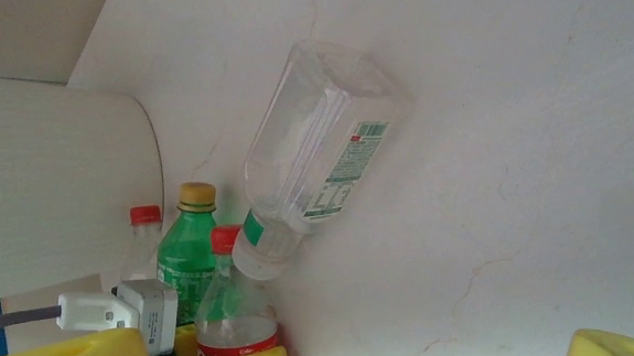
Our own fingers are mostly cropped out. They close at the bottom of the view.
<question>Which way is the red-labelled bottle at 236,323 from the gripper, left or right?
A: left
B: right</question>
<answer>A</answer>
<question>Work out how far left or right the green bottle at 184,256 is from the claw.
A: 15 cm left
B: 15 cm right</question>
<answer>A</answer>
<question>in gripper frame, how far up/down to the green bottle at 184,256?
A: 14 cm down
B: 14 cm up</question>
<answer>A</answer>
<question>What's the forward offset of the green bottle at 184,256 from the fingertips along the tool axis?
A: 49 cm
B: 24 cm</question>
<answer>B</answer>
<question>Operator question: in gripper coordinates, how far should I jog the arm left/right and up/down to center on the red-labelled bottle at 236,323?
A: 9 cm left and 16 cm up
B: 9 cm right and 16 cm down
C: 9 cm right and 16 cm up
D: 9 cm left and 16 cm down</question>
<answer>D</answer>
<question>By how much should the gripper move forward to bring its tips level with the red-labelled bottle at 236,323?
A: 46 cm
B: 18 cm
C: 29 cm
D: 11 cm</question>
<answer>B</answer>
